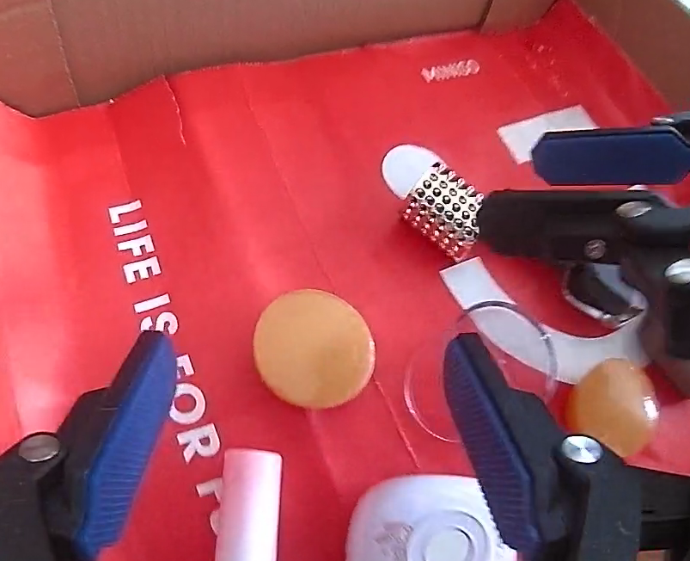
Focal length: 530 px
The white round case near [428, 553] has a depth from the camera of 13 cm.
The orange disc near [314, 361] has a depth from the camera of 16 cm.
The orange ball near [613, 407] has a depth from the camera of 17 cm.
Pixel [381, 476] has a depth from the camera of 16 cm.
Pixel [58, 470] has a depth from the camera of 7 cm.
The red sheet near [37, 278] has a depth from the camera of 16 cm.
